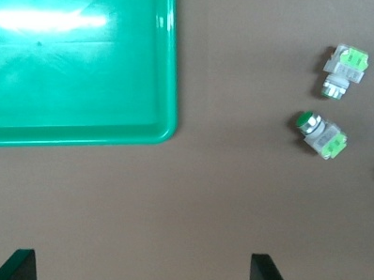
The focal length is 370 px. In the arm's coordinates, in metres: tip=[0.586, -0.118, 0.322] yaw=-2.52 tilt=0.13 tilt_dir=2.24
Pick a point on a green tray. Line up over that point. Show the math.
Green tray: pixel (169, 29)
Spot straight below the gripper: (156, 133)
Offset right in the image ≈ 0.018 m
Offset up in the image ≈ 0.126 m
Image right, in the arm's axes = (cos(yaw), sin(yaw)) = (cos(-2.52), sin(-2.52)) = (-0.813, -0.582)
Image up, in the arm's axes = (-sin(yaw), cos(yaw)) = (0.582, -0.813)
Move = offset right × image right + offset up × image up = 0.018 × (-0.813, -0.582) + 0.126 × (0.582, -0.813) = (0.059, -0.113) m
New position = tip + move = (0.586, -0.118) + (0.059, -0.113) = (0.645, -0.231) m
Length of the move = √(0.059² + (-0.113)²) = 0.127 m
Lined up to begin with (within 0.02 m)? 0.127 ≥ 0.02, so no
